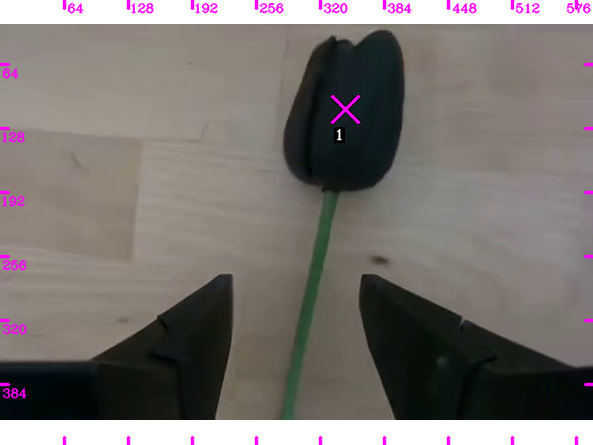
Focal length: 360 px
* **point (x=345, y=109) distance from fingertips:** 6 centimeters
